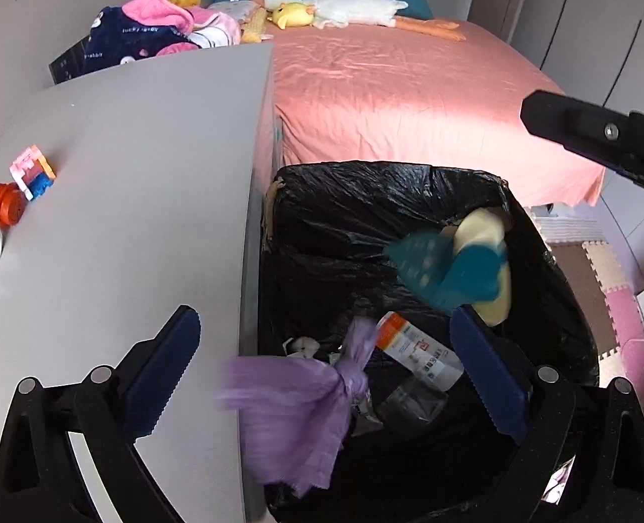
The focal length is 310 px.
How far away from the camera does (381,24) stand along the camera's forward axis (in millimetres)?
1229

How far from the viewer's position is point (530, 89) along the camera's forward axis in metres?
0.980

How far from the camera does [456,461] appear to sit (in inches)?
11.60

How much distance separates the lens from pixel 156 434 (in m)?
0.130

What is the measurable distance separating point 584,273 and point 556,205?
1.369 ft

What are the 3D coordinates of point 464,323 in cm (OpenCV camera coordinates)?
(5.0, 2.3, 9.9)

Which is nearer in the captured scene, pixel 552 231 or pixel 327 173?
pixel 327 173

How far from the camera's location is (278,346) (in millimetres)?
280

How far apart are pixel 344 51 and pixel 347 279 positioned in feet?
3.281

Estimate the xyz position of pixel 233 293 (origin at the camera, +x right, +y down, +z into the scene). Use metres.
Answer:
(-0.052, 0.020, 0.178)

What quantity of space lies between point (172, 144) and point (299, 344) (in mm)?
309

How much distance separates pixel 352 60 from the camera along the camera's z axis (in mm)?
959

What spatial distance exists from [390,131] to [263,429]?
88.5cm

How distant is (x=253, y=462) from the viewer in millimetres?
135

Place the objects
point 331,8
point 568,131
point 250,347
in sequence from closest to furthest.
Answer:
point 568,131 → point 250,347 → point 331,8

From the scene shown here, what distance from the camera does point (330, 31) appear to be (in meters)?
1.136

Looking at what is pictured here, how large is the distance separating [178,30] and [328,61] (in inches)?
24.66

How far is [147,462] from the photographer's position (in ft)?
0.396

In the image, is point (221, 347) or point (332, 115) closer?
point (221, 347)

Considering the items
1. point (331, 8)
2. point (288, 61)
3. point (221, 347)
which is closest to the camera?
point (221, 347)

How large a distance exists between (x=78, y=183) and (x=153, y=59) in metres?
0.296

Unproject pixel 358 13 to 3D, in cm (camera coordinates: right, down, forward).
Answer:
(18.3, -123.8, 117.7)

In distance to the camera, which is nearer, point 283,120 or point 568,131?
point 568,131
